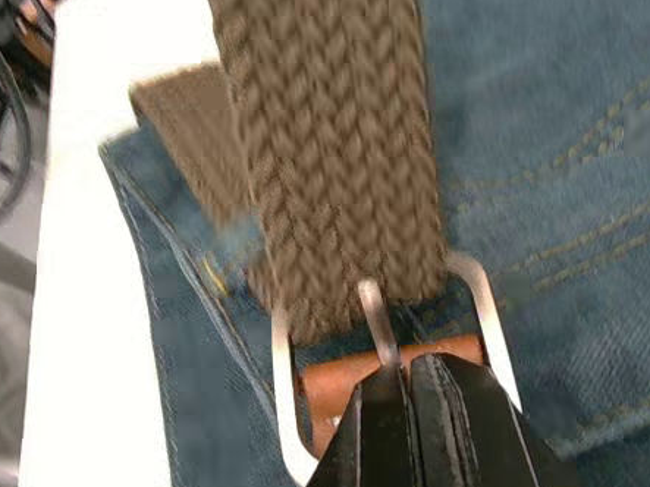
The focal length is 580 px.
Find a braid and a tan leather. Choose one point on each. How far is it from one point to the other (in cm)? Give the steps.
Braid: at (332, 147), depth ~ 9.1 cm
Tan leather: at (338, 385), depth ~ 9.4 cm
Offset across the image ~ 3.8 cm
Depth offset = 9.4 - 9.1 = 0.3 cm
Straight-line distance = sqrt(offset across the image**2 + depth offset**2) = sqrt(3.8**2 + 0.3**2) = 3.8 cm
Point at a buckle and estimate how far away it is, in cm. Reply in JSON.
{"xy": [486, 307], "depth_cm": 9.5}
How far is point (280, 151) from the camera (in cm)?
9.1
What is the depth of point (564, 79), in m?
0.130
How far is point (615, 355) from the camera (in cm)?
9.4
